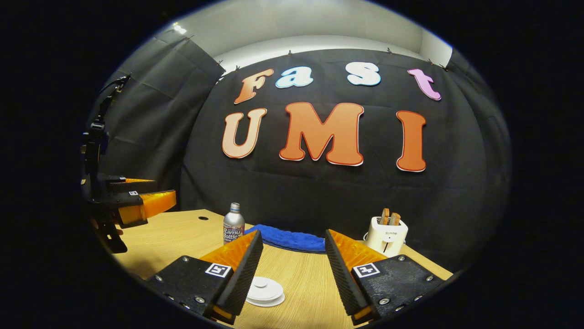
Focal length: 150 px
[INFO] more distant: the spot at column 232, row 256 or the spot at column 247, row 77: The spot at column 247, row 77
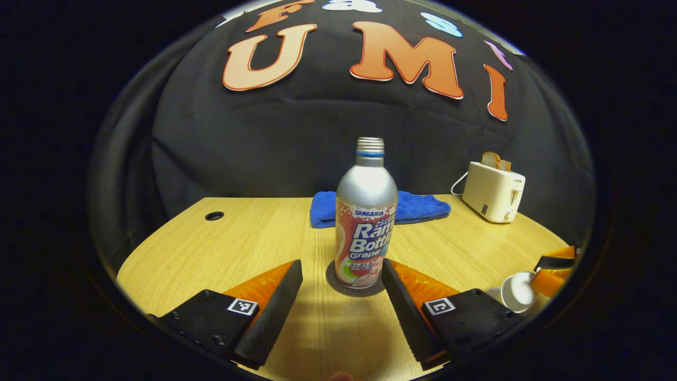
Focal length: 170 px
[INFO] more distant: the spot at column 266, row 83 or the spot at column 449, row 259: The spot at column 266, row 83
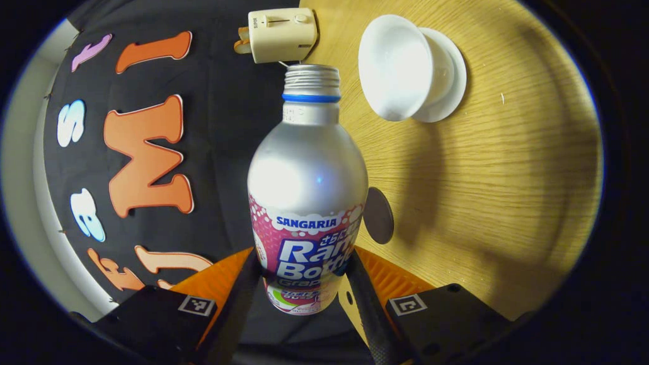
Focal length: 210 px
[INFO] more distant: the spot at column 241, row 292 or the spot at column 448, row 203: The spot at column 448, row 203
